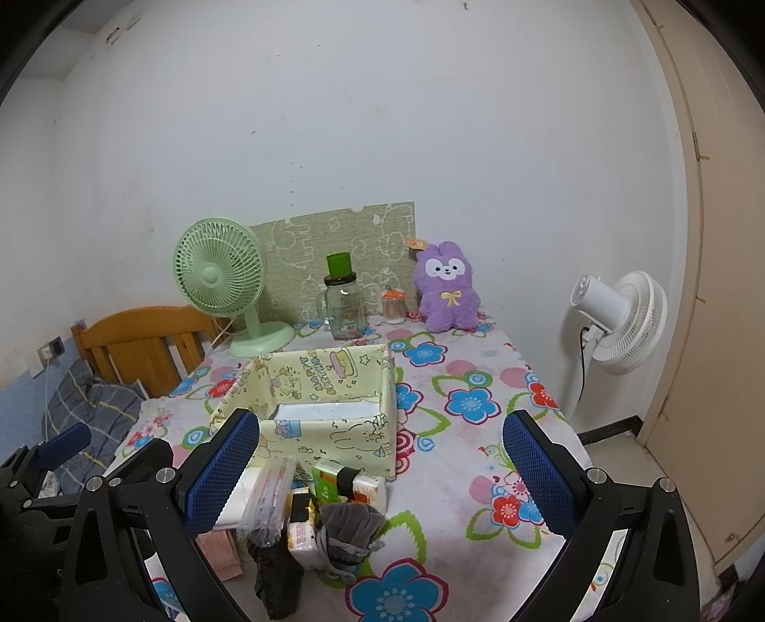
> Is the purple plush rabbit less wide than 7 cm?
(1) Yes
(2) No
2
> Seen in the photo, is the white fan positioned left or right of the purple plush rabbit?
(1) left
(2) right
2
